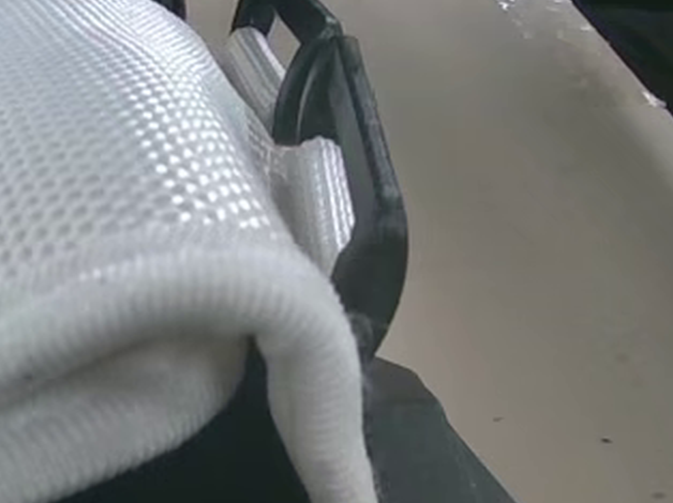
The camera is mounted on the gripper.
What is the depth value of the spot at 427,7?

27.0 centimeters

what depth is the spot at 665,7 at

95.2 centimeters

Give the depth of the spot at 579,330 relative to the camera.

16.9 centimeters

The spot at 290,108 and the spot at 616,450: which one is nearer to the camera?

The spot at 290,108

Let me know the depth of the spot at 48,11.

7.7 centimeters

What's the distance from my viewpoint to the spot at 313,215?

7.4 centimeters

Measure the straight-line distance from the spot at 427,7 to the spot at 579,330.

13.7 centimeters

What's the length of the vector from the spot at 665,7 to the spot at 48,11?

97.6 centimeters

